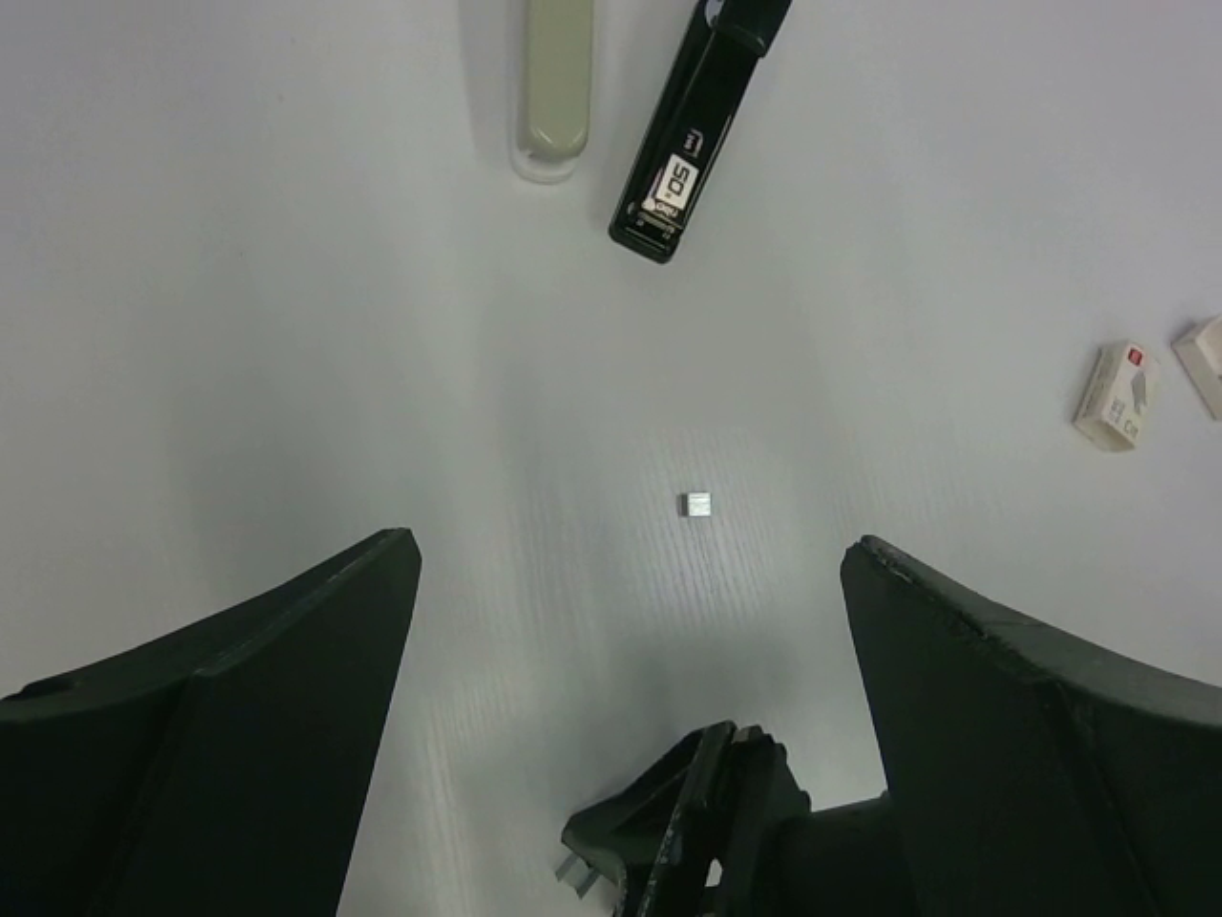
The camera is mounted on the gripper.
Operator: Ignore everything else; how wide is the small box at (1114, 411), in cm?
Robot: 3.3
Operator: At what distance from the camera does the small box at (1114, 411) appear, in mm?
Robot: 395
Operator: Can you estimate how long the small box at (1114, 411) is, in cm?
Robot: 6.0
